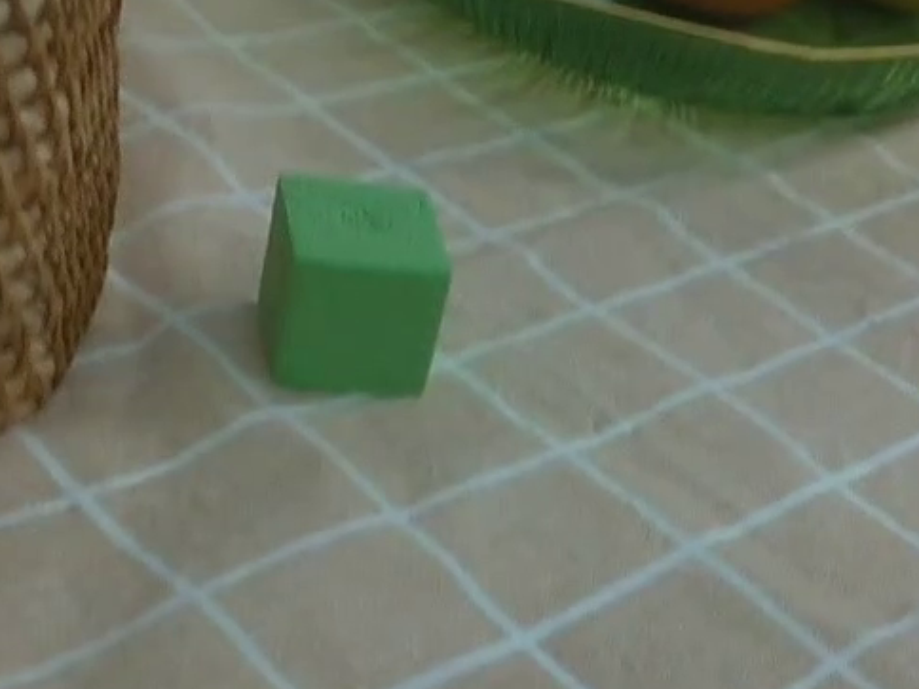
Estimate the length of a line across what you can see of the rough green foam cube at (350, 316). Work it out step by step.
Physical size ≈ 4.6 cm
Edges: (340, 392), (368, 185)
Size in pixels = √((368 − 340)² + (392 − 185)²) = 209 px
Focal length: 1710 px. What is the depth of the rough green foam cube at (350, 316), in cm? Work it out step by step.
Distance = focal length × physical size / size in pixels = 1710 × 4.6 / 209 = 37.6 cm
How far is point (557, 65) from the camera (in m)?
0.51
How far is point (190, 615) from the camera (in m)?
0.32
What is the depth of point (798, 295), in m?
0.45
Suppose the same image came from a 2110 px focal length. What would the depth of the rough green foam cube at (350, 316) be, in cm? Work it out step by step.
Distance = focal length × physical size / size in pixels = 2110 × 4.6 / 209 = 46.4 cm
